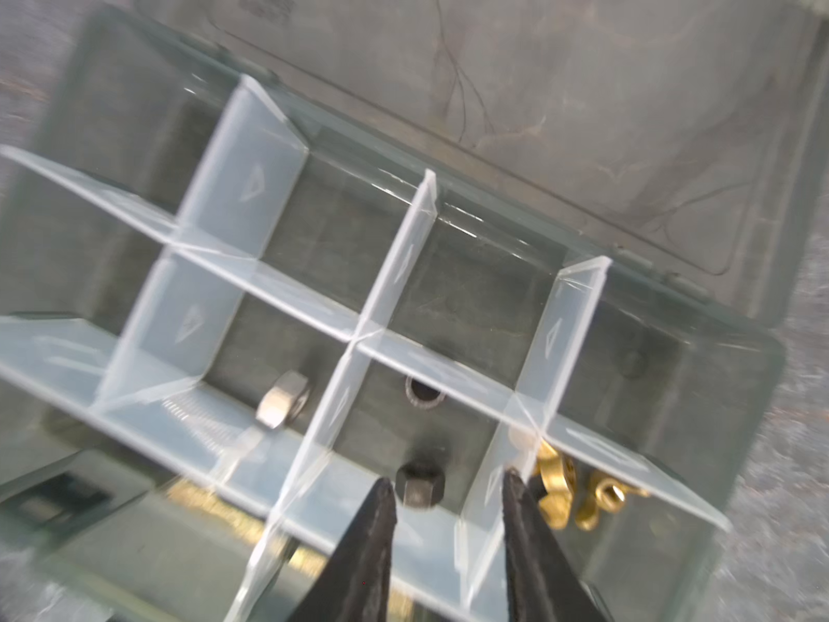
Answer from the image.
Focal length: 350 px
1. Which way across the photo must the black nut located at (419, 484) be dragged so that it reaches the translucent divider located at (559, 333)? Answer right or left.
Right.
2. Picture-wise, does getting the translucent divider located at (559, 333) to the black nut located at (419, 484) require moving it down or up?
Down.
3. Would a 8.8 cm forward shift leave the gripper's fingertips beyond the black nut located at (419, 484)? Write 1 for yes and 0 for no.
1
